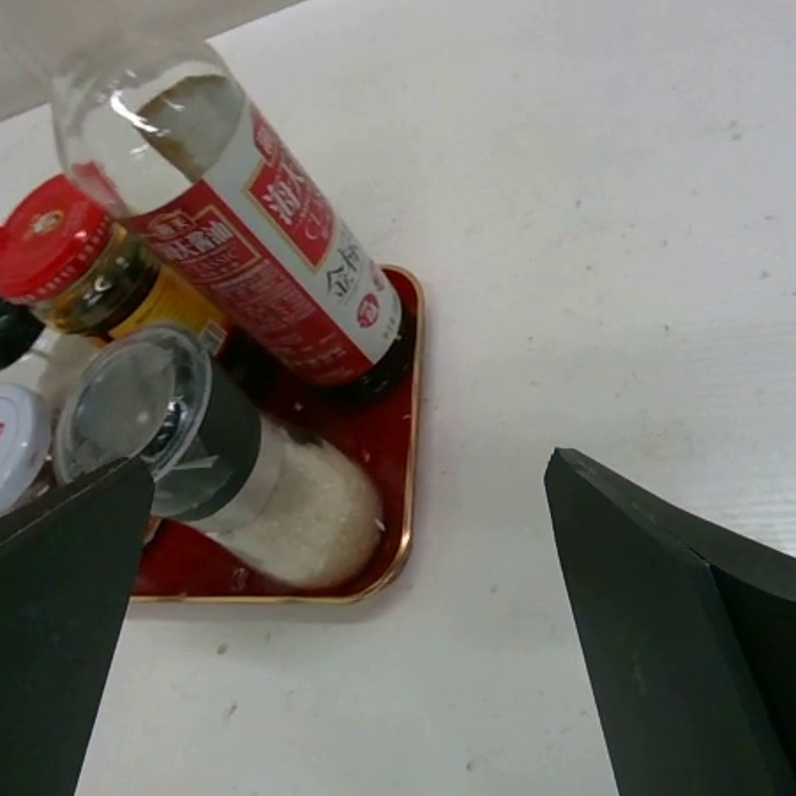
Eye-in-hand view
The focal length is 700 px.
Operator: For the next grasp on the red tray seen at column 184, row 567, shift left or shift right?
(A) left
(B) right
Robot: A
Operator: how far away is the tall bottle seen at column 161, row 135 from the camera in this shot
(A) 25.5 in
(B) 4.7 in
(C) 14.6 in
(D) 8.3 in
Robot: D
Operator: How far does the TCP still need to travel forward to reach the level of the red tray?
(A) 2.7 in
(B) 4.6 in
(C) 7.9 in
Robot: A
Operator: In gripper-forward terms, how far away is the jar seen at column 263, row 486 from the tips?
(A) 15.8 in
(B) 7.6 in
(C) 3.7 in
(D) 1.8 in
Robot: D
Operator: What is the lateral distance, with direction, from the gripper tips to the tall bottle seen at column 161, row 135?
(A) 2.3 in left
(B) 2.3 in right
Robot: A
